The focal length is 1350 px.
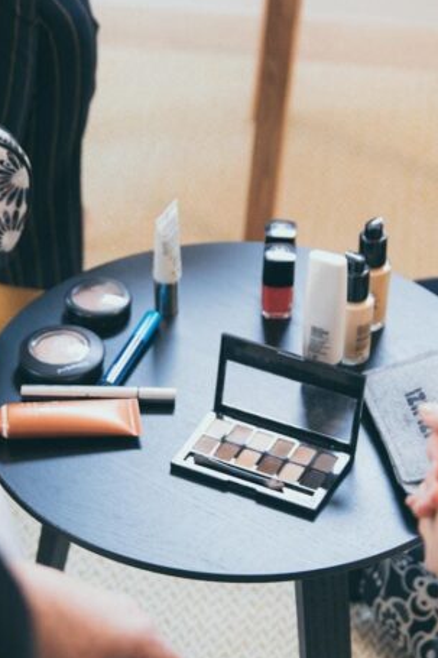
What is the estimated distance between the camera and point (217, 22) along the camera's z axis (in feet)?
8.93

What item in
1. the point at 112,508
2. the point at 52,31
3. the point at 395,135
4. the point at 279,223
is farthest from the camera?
the point at 395,135

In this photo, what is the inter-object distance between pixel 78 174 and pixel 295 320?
0.55 m

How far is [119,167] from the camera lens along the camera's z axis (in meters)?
2.30

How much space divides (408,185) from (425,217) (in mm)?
101

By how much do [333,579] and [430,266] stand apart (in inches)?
39.8

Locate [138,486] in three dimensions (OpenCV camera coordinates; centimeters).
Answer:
(-7, 13, 114)

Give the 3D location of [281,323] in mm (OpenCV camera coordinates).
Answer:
(61, -6, 1314)

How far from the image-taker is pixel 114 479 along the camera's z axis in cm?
115

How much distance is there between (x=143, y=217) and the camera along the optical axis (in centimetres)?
219

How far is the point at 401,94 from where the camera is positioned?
2.52 meters

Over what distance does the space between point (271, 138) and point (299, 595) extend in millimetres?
953

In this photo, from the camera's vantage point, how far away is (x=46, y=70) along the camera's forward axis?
1.70 meters

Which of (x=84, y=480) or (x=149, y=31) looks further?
(x=149, y=31)

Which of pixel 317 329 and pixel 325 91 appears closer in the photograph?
pixel 317 329

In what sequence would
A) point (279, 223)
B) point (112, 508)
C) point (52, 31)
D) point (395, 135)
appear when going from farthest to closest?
point (395, 135), point (52, 31), point (279, 223), point (112, 508)

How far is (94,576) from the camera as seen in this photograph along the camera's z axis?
1581 millimetres

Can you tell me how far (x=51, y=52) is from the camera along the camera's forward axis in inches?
66.5

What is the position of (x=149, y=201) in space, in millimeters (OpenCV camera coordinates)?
(-114, -209, 2227)

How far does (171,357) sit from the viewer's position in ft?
4.20

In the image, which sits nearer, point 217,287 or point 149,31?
point 217,287

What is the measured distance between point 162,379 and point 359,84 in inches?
56.6

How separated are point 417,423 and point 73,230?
0.72 metres
